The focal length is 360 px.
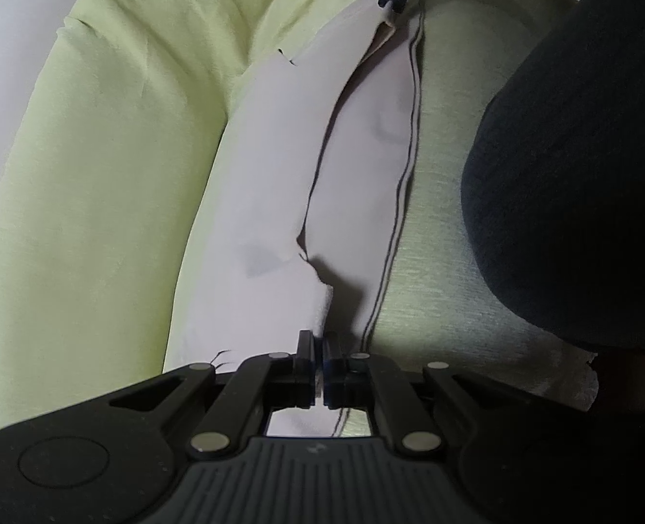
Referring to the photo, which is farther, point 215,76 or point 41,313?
point 215,76

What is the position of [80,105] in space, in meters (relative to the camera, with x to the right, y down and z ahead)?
(-0.477, -0.304, 0.545)

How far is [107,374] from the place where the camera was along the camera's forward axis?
0.588 meters

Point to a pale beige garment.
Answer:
(271, 212)

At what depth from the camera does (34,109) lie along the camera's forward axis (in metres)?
0.505

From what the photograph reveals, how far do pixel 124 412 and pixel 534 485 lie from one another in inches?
3.18

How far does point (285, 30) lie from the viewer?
20.93 inches

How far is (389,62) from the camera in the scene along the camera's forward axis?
192mm

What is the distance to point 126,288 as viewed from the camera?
0.610 meters

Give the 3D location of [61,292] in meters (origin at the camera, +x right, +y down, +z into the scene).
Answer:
(-0.485, 0.060, 0.545)

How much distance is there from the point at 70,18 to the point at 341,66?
763mm

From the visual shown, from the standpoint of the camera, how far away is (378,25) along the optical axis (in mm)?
205

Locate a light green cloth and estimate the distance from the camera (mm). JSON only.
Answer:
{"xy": [96, 173], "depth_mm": 575}

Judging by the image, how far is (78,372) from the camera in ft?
1.830

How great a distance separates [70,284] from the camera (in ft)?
1.815

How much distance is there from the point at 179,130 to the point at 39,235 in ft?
1.150

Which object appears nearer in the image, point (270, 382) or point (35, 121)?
point (270, 382)

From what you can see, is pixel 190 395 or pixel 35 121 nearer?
pixel 190 395

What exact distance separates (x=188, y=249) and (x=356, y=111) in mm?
507
